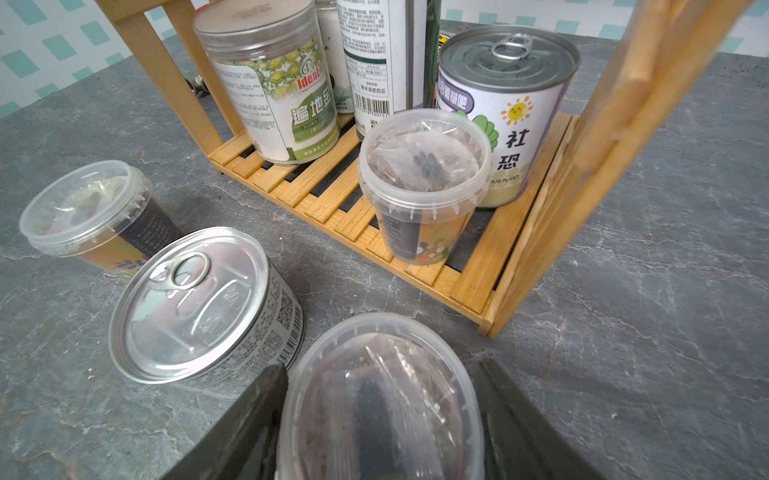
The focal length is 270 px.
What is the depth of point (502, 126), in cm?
14.9
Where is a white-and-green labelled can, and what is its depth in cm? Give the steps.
Pixel: (506, 67)
Edges: (437, 85), (546, 132)
Size in pixels = √((546 − 437)² + (132 − 85)²) = 119 px
Real size ≈ 6.8 cm
Distance from the camera = focal length × real size ÷ size in pixels = 270 × 6.8 ÷ 119 = 15.4 cm
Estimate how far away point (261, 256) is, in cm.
14.3
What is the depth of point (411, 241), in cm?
14.7
